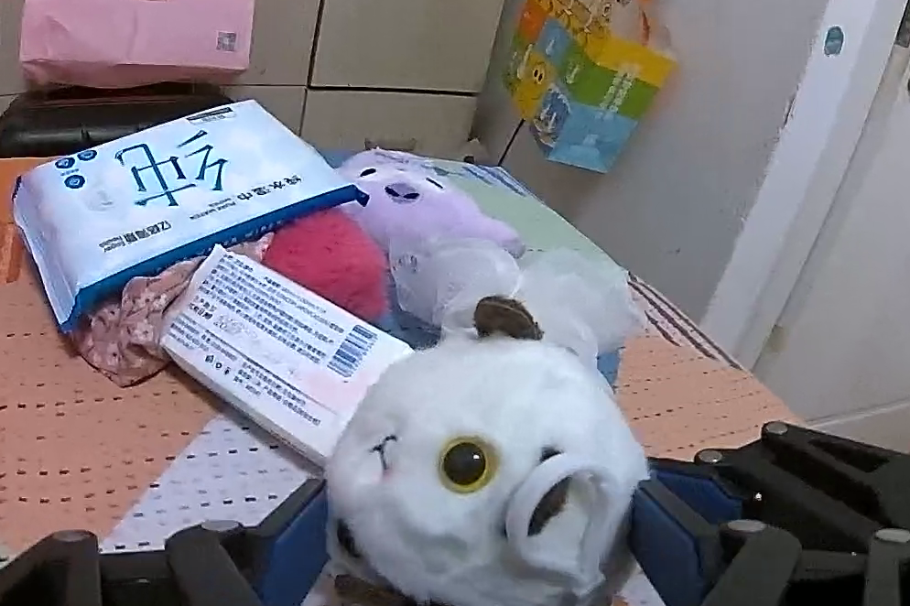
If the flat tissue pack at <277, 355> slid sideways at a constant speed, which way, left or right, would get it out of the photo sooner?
left
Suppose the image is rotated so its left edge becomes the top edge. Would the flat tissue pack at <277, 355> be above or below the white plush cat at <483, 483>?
above
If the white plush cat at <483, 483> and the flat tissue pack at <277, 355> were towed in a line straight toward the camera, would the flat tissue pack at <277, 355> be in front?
no
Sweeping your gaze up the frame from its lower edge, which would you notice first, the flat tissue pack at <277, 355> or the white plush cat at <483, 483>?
the white plush cat
